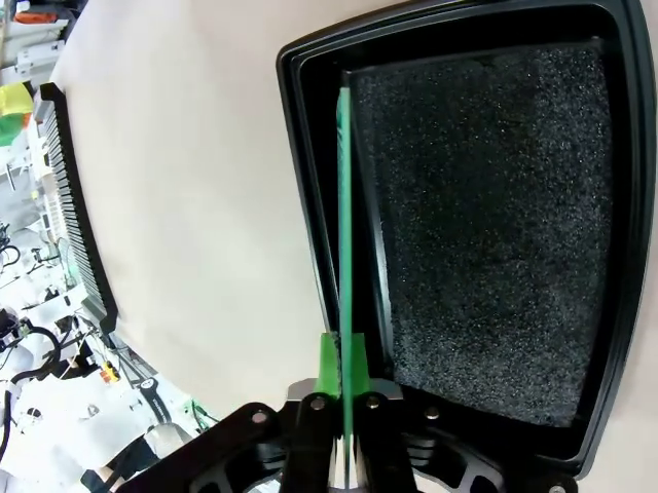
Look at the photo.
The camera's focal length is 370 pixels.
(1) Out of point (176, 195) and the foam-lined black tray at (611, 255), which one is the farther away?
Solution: point (176, 195)
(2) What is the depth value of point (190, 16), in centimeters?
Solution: ~20.8 cm
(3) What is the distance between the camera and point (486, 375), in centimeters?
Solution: ~15.2 cm
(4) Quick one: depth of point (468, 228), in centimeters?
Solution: ~13.9 cm
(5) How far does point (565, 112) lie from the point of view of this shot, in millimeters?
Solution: ~97 mm
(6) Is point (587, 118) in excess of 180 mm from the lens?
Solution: nope
